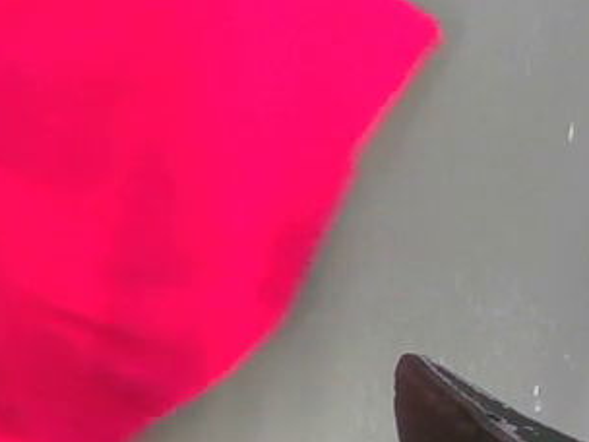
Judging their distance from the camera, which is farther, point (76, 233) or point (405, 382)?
point (76, 233)

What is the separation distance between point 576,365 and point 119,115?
16.7cm

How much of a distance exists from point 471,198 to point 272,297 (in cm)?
7.1

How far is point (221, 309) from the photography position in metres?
0.248

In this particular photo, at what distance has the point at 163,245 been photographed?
246 mm

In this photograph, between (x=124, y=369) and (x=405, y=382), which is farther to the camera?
(x=124, y=369)

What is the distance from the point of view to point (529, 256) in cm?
25.0

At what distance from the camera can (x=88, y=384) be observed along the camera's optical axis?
0.808 feet

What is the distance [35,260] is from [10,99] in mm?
54

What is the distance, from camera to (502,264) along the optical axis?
250 mm

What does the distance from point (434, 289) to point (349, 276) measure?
2.7 centimetres

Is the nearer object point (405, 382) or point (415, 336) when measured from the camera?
point (405, 382)

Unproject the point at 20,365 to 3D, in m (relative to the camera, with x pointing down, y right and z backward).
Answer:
(0.049, -0.092, -0.246)

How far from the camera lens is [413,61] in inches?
9.72

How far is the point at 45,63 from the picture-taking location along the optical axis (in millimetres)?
245

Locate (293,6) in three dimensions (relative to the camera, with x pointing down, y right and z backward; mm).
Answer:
(-67, -1, -245)

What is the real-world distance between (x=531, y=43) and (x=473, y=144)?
0.036 m

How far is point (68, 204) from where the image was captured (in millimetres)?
246

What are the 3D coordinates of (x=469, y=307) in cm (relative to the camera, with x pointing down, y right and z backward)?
(2.8, 5.6, -25.0)

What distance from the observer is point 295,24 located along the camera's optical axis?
0.245m

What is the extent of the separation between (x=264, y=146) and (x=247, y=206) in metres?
0.020
